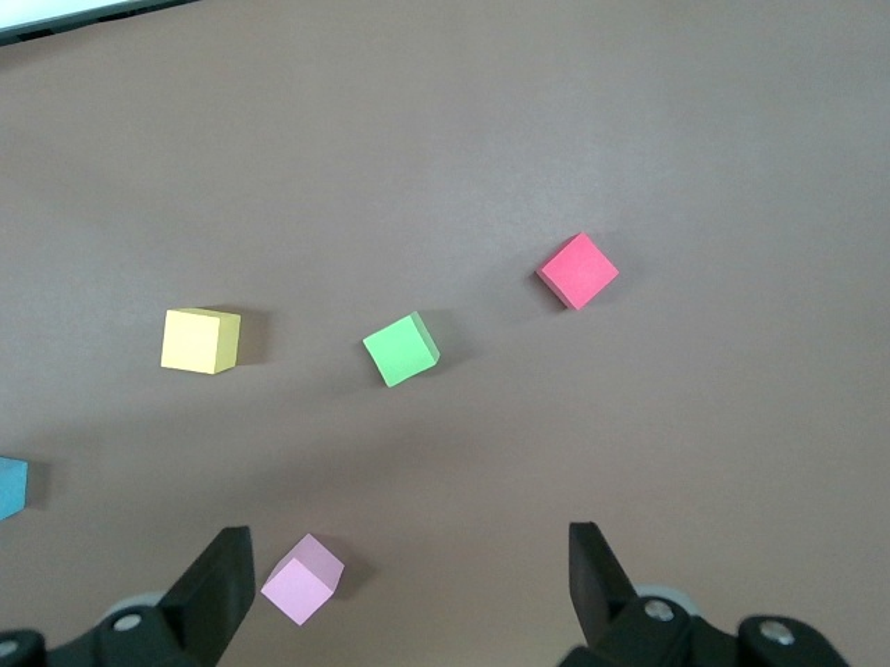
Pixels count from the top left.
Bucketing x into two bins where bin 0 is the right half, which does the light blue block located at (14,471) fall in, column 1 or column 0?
column 1
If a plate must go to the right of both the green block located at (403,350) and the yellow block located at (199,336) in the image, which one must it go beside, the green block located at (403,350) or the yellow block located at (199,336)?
the green block
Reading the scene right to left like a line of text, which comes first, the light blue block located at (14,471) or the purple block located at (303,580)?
the purple block
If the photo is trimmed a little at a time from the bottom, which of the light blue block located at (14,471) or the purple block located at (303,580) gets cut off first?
the purple block
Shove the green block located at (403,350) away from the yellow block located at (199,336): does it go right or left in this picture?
right
